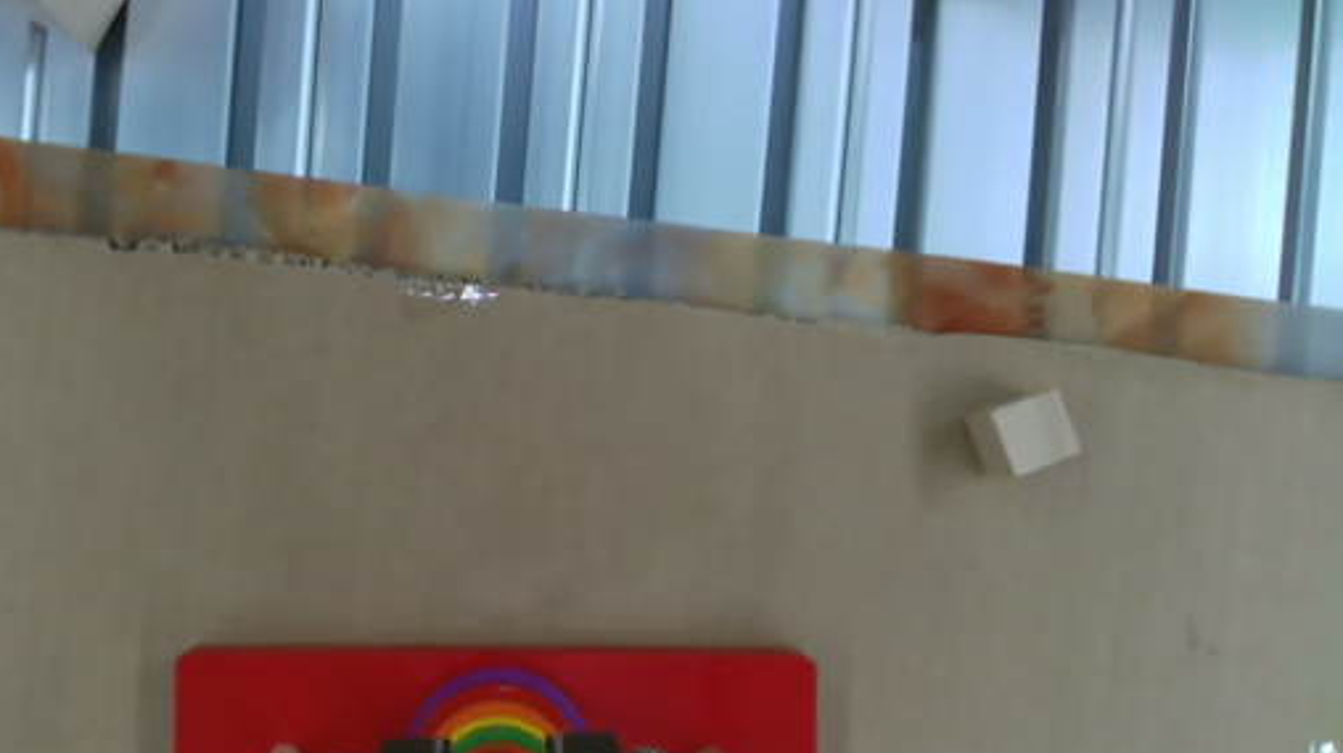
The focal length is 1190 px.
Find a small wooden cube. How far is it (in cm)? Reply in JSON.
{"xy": [1019, 431], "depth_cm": 33.1}
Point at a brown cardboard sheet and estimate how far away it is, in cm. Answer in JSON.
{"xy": [43, 458], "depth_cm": 34.0}
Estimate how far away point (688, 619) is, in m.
0.35
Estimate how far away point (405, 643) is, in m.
0.34
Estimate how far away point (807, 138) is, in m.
0.36
